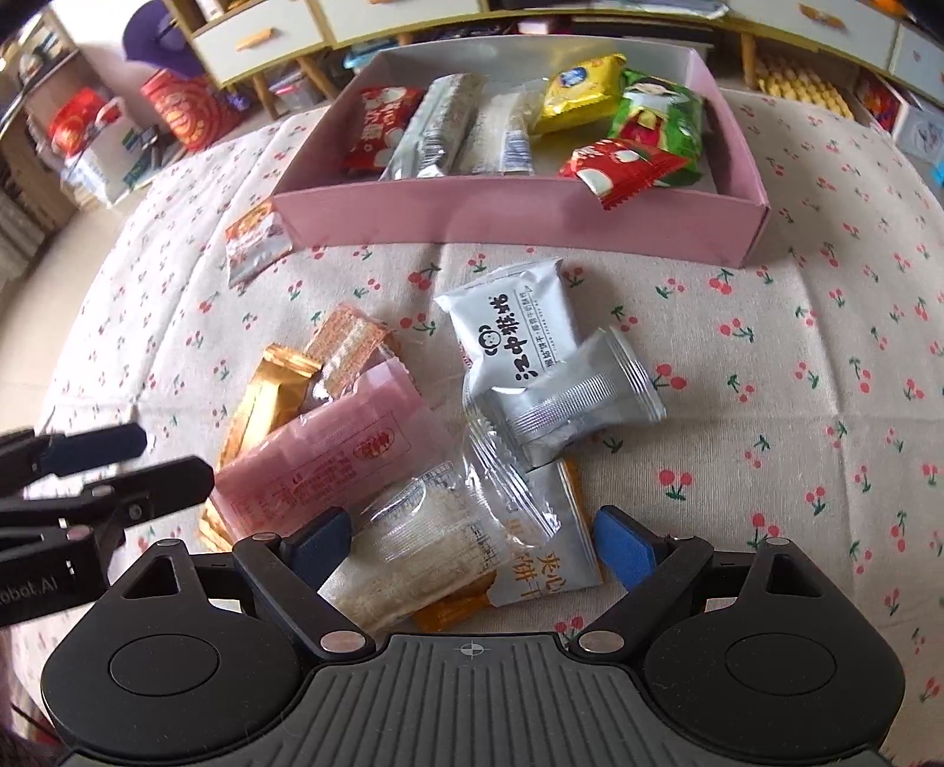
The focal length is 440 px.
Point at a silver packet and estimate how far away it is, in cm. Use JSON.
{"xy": [601, 387], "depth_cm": 15.3}
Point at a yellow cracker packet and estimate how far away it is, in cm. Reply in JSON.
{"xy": [584, 94], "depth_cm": 21.1}
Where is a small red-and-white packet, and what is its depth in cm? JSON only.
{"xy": [388, 107], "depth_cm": 24.1}
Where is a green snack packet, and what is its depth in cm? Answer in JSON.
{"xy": [660, 112], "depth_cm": 17.9}
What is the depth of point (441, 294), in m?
0.211
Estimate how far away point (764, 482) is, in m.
0.148
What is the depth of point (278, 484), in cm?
14.6
